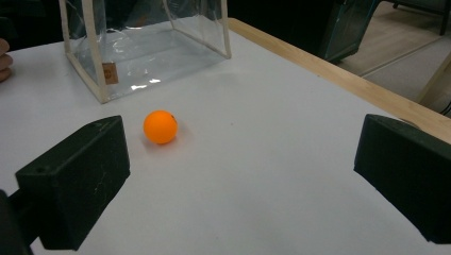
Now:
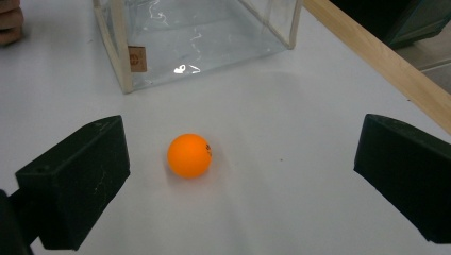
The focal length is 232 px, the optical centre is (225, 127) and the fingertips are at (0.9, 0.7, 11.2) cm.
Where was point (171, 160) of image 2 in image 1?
[147, 130]
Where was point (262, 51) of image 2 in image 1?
[206, 62]
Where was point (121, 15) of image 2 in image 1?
[95, 43]
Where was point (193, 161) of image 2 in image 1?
[163, 127]
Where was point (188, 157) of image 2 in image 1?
[159, 124]
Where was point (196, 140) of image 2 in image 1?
[163, 113]
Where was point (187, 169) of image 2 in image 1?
[160, 133]
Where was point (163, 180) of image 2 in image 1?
[142, 150]
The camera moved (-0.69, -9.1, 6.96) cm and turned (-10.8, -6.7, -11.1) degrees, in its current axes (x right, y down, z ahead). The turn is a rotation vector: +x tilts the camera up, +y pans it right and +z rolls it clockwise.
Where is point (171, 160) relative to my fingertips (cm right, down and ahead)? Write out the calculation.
Match in image 1: (147, 130)
Lens distortion: small
With the camera's turn undone = (147, 130) rotated by (10.8, 6.7, 11.1) degrees = (180, 74)
Disparity in y = 74 - 160 = -86 px
Pixels from centre = 74 - 127 = -53 px
Depth = (focal length * move down - pixels from centre * move ahead) / disparity = (232 * (-9.1) - (-53) * 6.96) / (-86) = (-2111.2 - (-368.88)) / (-86) = -1742.32 / (-86) = 20.3 cm
Right of the camera = (x - centre x) * depth / focal length = (171 - 225) * 20.3 / 232 = -4.7 cm
Down from the camera = (y - centre y) * depth / focal length = (160 - 127) * 20.3 / 232 = 2.9 cm
Offset = (right, down, depth) - fingertips = (-4.7, 2.9, 20.3) - (0.9, 0.7, 11.2) = (-5.6, 2.2, 9.1) cm
If I closed now, would that point be between the fingertips? no
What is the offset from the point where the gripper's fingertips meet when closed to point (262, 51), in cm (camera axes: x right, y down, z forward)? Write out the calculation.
Match in image 1: (206, 62)
Lens distortion: small
With the camera's turn undone = (206, 62) rotated by (10.8, 6.7, 11.1) degrees = (251, 12)
Disparity in y = 12 - 51 = -39 px
Pixels from centre = 12 - 127 = -115 px
Depth = (focal length * move down - pixels from centre * move ahead) / disparity = (232 * (-9.1) - (-115) * 6.96) / (-39) = (-2111.2 - (-800.4)) / (-39) = -1310.8 / (-39) = 33.6 cm
Right of the camera = (x - centre x) * depth / focal length = (262 - 225) * 33.6 / 232 = 5.4 cm
Down from the camera = (y - centre y) * depth / focal length = (51 - 127) * 33.6 / 232 = -11.0 cm
Offset = (right, down, depth) - fingertips = (5.4, -11.0, 33.6) - (0.9, 0.7, 11.2) = (4.5, -11.7, 22.4) cm
If I closed now, would that point be between the fingertips? no
